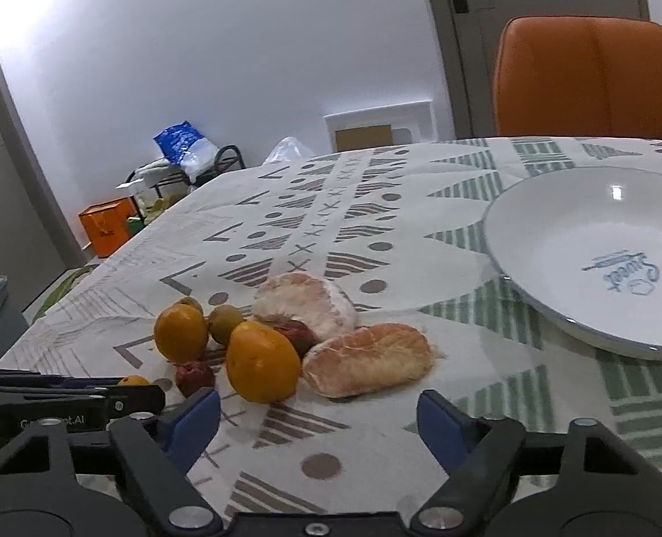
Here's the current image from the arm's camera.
How far away from the viewer does the spot at (473, 425) sit?
95 millimeters.
The white plate at (561, 236) is how far from the camera?
275 millimeters.
Figure out whether the spot at (307, 397) or the spot at (120, 122) is nearer the camera.
The spot at (307, 397).
What's the distance to the spot at (162, 180) from the camera position?
1991 millimeters.
Please estimate how far the white plate at (561, 236) lies from the spot at (473, 425).
231 millimeters.
